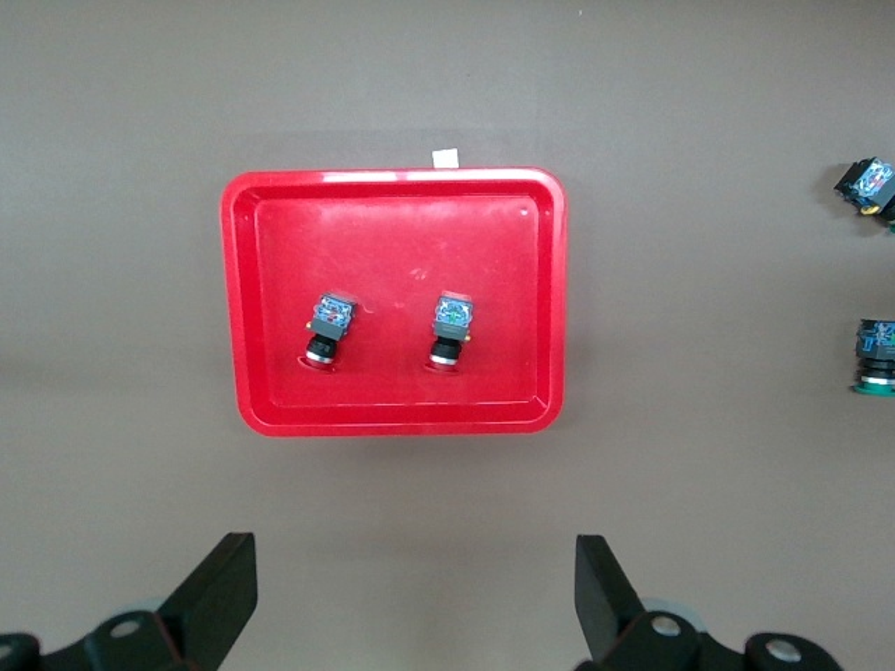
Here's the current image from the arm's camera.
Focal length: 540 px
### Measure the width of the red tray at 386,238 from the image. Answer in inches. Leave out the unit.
12.9

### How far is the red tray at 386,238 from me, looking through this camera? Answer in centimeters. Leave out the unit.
54.6

